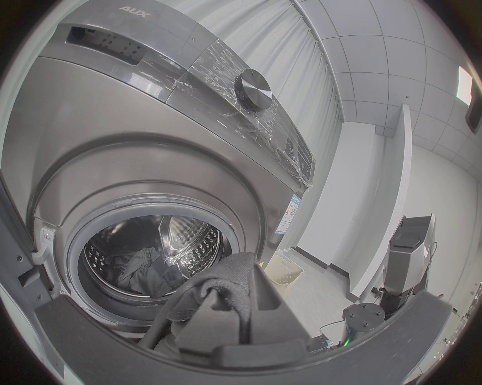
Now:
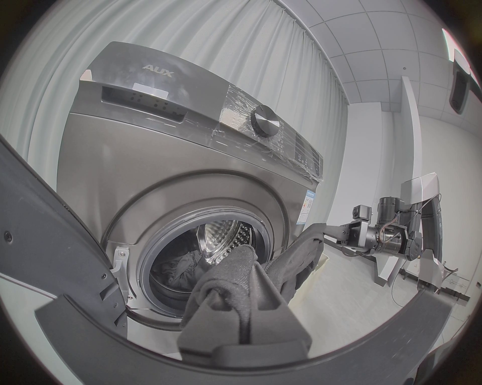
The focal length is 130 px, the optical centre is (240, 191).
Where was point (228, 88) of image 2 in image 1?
[214, 41]
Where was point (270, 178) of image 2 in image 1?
[249, 167]
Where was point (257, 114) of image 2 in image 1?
[244, 80]
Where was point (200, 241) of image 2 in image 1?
[163, 236]
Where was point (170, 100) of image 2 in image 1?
[132, 37]
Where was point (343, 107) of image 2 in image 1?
[337, 123]
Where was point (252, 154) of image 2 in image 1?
[228, 127]
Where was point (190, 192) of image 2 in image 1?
[128, 165]
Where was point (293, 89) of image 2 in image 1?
[292, 94]
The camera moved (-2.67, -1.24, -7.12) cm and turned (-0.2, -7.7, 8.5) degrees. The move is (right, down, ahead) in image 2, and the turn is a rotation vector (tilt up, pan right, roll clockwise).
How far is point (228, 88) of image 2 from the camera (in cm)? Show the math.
Same point in image 1: (214, 41)
Lens distortion: too large to triangulate
Depth by eye ≈ 17.7 cm
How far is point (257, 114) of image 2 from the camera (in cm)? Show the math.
Same point in image 1: (244, 80)
Lens distortion: too large to triangulate
Depth by eye ≈ 19.8 cm
